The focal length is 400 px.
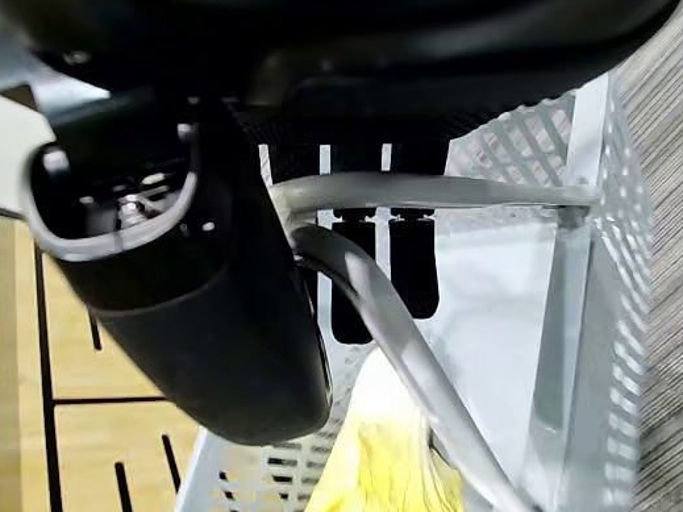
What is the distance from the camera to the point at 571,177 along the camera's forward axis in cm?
21.5

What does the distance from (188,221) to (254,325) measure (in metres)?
0.02

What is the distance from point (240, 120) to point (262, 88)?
12 millimetres

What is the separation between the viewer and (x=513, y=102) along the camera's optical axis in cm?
6.3

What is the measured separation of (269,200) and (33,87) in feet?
0.11

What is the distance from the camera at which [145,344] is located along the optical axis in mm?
59

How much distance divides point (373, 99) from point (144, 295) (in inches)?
1.66

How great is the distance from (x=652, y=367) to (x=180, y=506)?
552 mm

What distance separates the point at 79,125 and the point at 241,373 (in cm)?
4.4

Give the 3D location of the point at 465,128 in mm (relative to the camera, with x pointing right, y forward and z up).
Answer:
(22, 75, 23)

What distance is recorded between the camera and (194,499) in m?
0.29

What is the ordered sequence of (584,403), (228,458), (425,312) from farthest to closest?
(228,458), (584,403), (425,312)

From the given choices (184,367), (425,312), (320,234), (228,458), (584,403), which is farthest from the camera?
(228,458)

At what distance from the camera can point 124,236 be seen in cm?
5.1

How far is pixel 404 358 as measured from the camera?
0.10 meters

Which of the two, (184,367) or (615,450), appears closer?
(184,367)

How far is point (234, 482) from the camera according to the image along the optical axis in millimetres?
302

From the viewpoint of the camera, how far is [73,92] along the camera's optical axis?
0.05 metres

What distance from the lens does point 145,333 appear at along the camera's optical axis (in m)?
0.06

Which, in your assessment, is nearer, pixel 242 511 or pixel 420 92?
pixel 420 92

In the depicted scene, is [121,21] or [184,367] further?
[184,367]

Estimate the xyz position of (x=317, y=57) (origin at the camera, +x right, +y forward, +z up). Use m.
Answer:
(-0.003, 0.049, 0.024)

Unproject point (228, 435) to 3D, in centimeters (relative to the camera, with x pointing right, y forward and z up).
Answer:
(-2.4, 8.1, -3.7)
